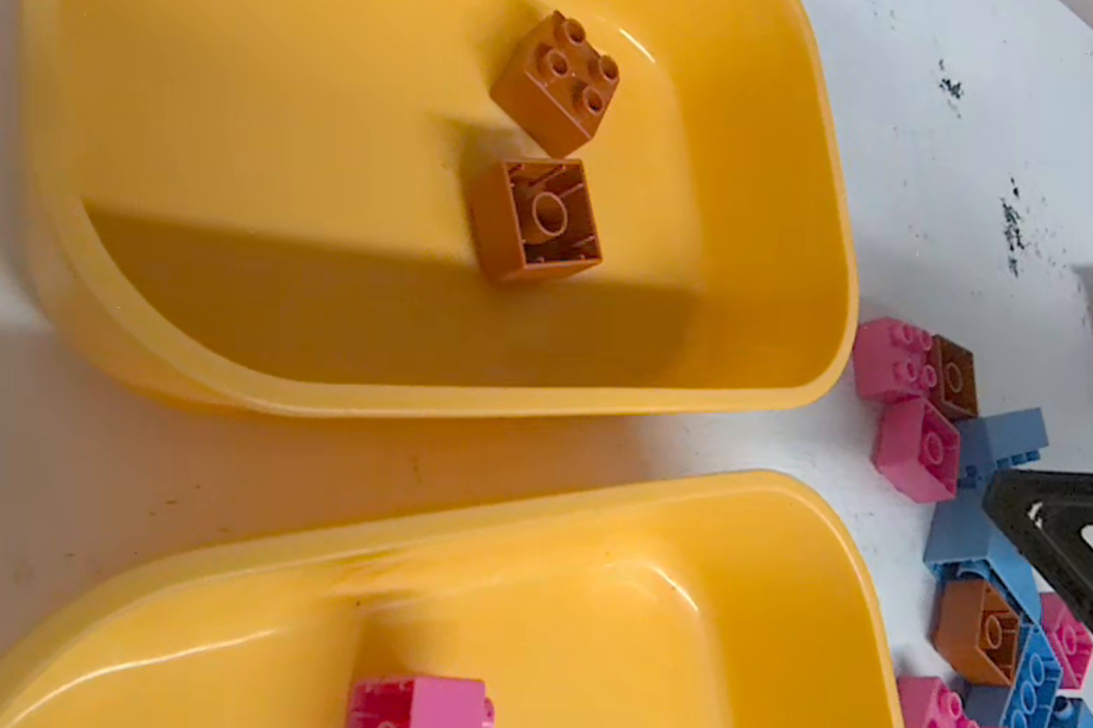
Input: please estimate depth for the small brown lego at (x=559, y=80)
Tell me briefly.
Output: Close to 30.2 centimeters.
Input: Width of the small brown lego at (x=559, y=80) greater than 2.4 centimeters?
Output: Yes.
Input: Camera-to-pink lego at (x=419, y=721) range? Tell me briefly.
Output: I'd estimate 21.1 centimeters.
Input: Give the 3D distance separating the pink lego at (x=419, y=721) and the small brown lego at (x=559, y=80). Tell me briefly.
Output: Approximately 18.2 centimeters.
